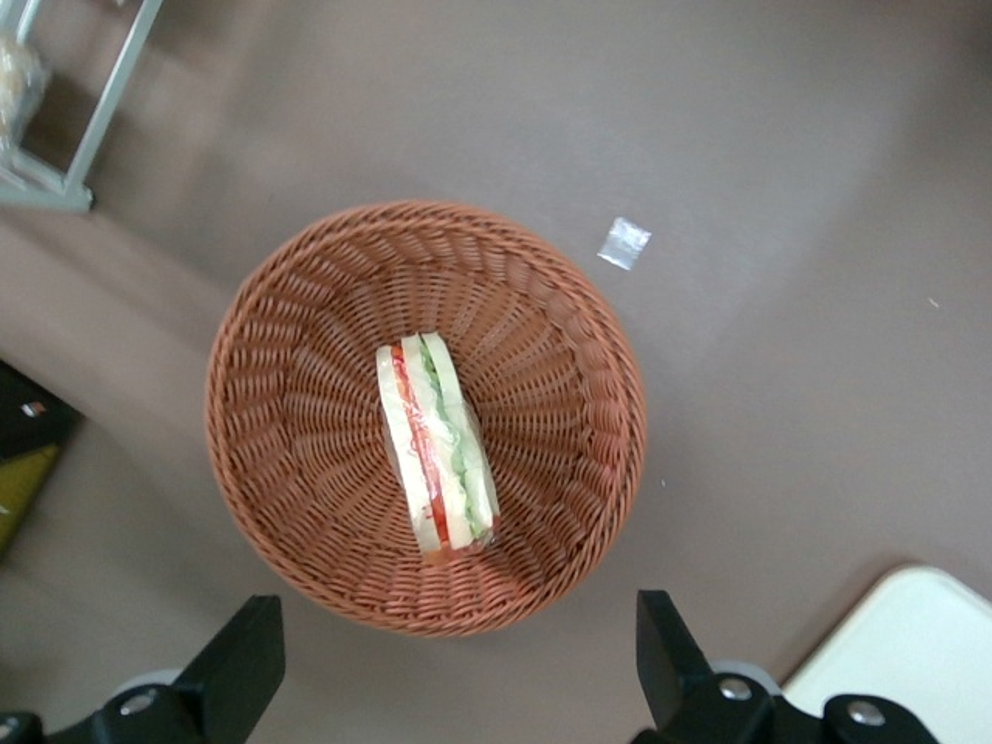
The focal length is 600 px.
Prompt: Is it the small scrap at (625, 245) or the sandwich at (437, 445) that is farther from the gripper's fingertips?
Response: The small scrap.

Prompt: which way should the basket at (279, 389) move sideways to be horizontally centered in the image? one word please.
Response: Right.

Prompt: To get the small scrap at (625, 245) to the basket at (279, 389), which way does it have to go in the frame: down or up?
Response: Down.

